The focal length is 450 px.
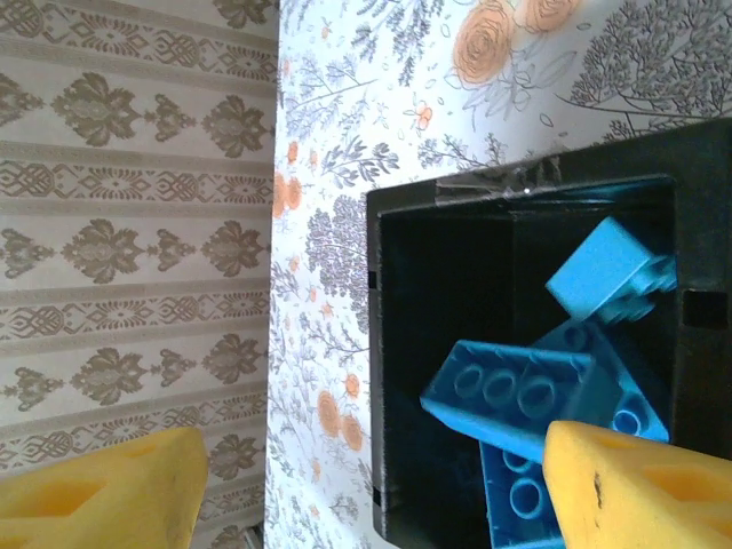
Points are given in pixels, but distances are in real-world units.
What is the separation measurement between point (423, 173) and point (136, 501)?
0.231m

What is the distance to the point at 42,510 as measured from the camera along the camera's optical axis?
0.212 feet

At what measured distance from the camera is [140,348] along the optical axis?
507 millimetres

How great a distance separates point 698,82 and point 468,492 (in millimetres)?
183

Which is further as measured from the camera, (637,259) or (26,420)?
(26,420)

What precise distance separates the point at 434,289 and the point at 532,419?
0.067 metres

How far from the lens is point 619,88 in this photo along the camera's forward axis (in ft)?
0.555

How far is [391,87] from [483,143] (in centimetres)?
9.3

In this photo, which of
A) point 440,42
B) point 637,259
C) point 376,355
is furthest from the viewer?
point 440,42

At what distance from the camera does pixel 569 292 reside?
0.501 feet

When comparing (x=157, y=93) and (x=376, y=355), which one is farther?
(x=157, y=93)

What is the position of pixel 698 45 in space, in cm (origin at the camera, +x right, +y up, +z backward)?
(10.9, 7.6, -14.7)

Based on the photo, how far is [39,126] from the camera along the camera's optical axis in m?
0.415

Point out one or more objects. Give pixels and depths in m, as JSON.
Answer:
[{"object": "black container", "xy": [458, 195], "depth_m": 0.134}]

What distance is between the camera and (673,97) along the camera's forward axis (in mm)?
154

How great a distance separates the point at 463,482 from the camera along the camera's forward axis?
7.86 inches

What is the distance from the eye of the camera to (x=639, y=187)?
95 millimetres

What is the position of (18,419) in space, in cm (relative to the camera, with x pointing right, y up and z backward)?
(-36.2, -15.0, -45.6)
